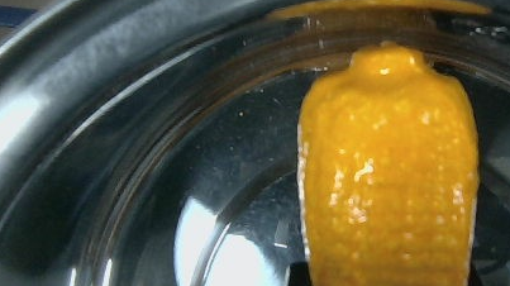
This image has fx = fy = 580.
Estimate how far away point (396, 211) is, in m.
0.13
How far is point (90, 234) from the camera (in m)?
0.17
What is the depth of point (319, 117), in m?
0.14
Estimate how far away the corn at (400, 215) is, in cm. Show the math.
Real size ≈ 4.1 cm
Opposite edges: (301, 215), (475, 215)
Size in the image = 475 - 301 = 174 px
Distance = focal length * real size / size in the image = 580 * 4.1 / 174 = 13.7 cm
